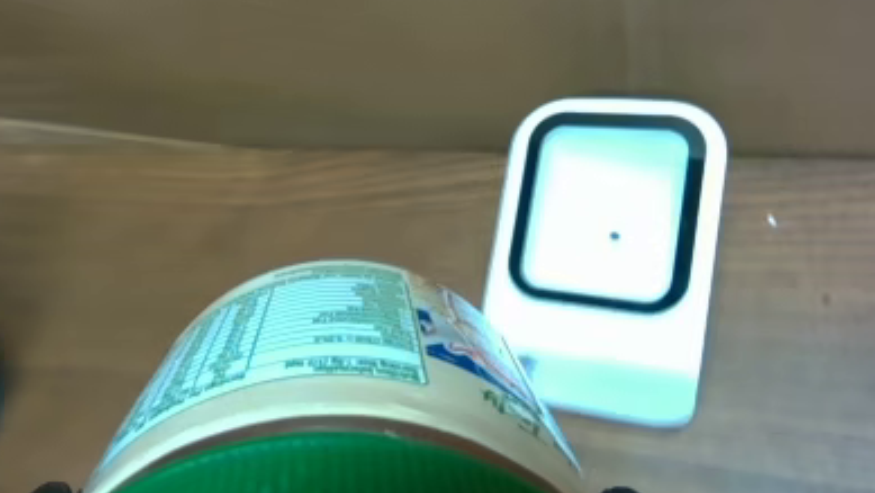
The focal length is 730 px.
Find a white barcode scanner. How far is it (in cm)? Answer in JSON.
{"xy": [606, 235], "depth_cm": 29.7}
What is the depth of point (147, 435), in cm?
8.2
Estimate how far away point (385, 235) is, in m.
0.43
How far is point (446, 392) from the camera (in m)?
0.08
